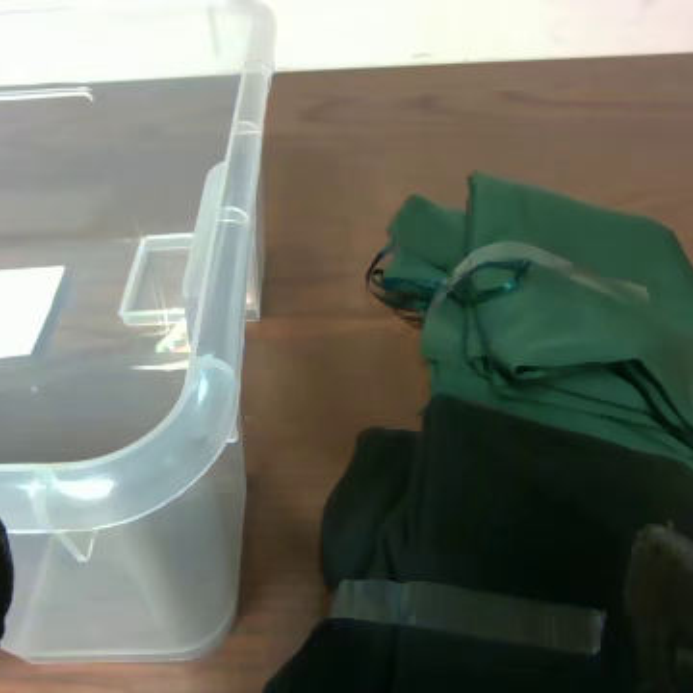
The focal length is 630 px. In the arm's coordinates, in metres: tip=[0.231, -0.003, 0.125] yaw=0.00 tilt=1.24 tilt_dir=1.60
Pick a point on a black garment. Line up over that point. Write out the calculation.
Black garment: at (536, 530)
Going straight down, the gripper lands: below the image
Gap right in the image: about 0.061 m
Gap up in the image: about 0.058 m
Image right, in the arm's axes = (cos(yaw), sin(yaw)) = (cos(0.00), sin(0.00)) = (1.000, 0.000)
Image up, in the arm's axes = (-sin(yaw), cos(yaw)) = (0.000, 1.000)
Move = gap right * image right + gap up * image up = 0.061 * (1.000, 0.000) + 0.058 * (0.000, 1.000) = (0.061, 0.058) m
Target = tip + move = (0.231, -0.003) + (0.061, 0.058) = (0.292, 0.055) m
Length of the move = sqrt(0.061^2 + 0.058^2) = 0.084 m
Lined up to begin with (within 0.02 m)? 0.084 >= 0.02, so no
